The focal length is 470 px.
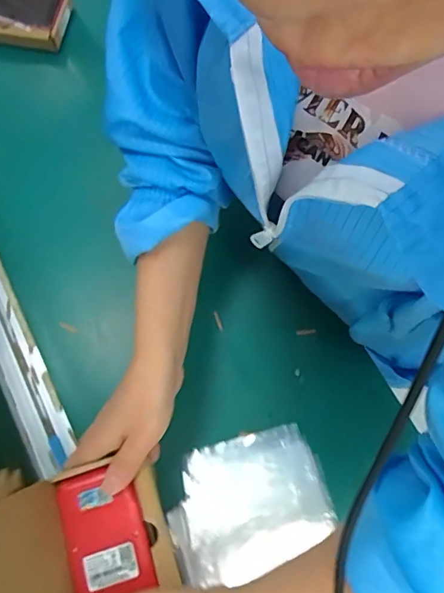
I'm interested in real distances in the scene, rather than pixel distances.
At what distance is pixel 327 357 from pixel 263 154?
1.034ft

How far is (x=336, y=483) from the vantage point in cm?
46.7

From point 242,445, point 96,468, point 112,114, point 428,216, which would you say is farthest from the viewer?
point 242,445

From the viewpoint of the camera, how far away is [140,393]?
0.370 metres

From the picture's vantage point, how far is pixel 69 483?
397mm

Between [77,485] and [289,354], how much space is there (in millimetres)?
238

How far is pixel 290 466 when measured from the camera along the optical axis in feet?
1.546

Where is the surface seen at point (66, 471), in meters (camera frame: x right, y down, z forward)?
(-0.129, 0.144, 0.401)

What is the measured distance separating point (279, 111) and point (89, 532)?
0.350 m

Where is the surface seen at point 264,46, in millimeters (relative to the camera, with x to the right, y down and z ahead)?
(19, -110, 200)

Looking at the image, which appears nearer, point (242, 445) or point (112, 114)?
point (112, 114)

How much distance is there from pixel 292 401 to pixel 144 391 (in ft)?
0.603

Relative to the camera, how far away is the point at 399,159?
191mm

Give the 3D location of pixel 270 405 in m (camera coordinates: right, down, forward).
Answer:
(0.049, 0.109, 0.493)

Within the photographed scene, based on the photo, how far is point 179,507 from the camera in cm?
45.8

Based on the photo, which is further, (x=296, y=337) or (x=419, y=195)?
(x=296, y=337)

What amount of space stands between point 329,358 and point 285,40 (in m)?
0.443

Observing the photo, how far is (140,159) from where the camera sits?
14.44 inches

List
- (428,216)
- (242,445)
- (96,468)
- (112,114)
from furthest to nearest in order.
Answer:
(242,445)
(96,468)
(112,114)
(428,216)

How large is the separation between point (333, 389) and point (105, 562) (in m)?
0.261

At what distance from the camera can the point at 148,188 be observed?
384 mm

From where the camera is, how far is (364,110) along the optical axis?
0.219 m

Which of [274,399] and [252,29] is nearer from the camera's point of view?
[252,29]
